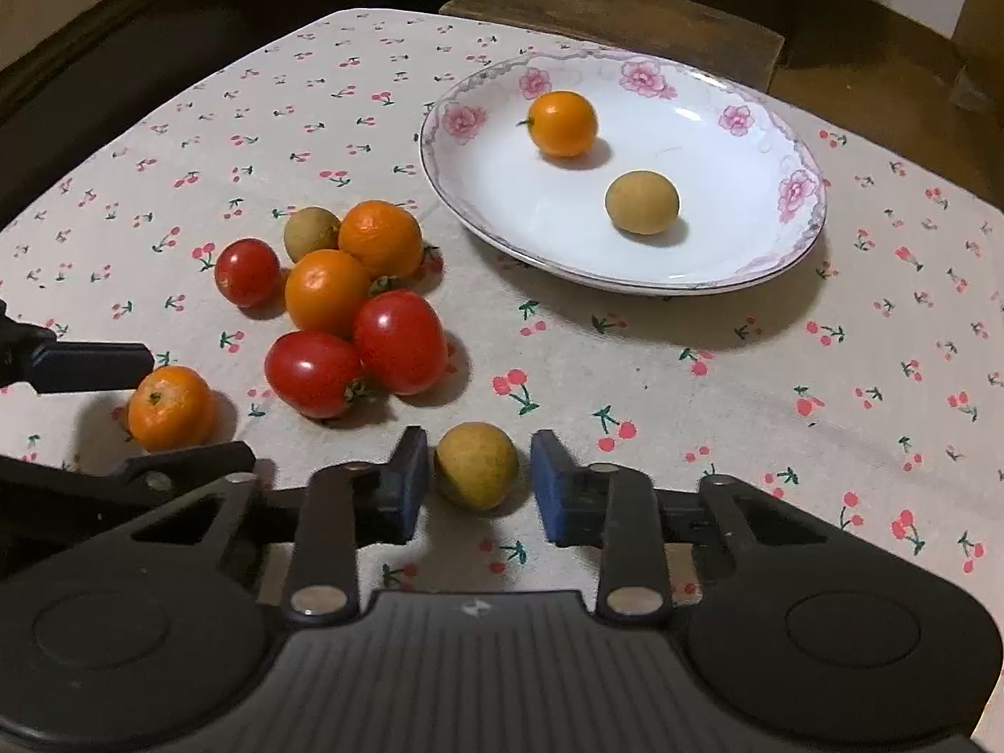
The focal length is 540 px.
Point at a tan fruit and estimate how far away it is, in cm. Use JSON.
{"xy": [477, 461], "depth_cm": 15.2}
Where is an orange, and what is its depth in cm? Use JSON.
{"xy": [381, 234], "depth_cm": 19.8}
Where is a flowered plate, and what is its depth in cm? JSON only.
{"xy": [749, 185], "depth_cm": 23.5}
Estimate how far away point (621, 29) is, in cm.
37.1
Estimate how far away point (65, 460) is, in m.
0.169
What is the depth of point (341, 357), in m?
0.172
